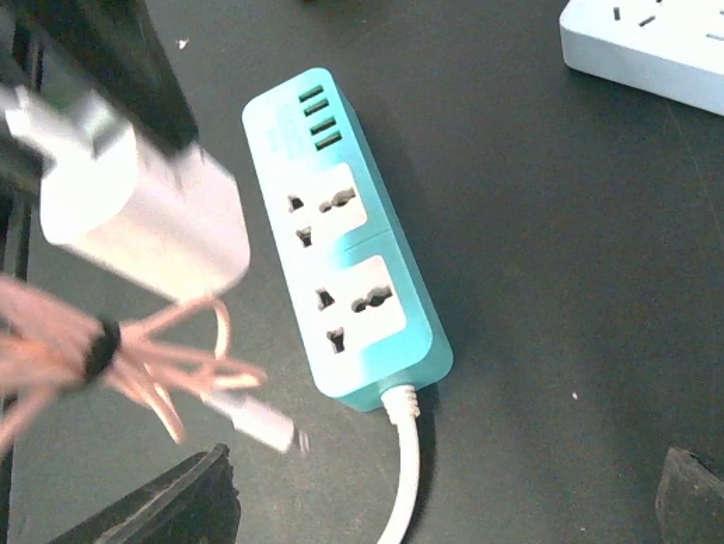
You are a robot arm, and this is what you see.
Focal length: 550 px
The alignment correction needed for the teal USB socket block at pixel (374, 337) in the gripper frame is 26 millimetres to the left and 35 millimetres down.
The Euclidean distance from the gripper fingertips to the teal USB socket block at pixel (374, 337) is 114 millimetres.
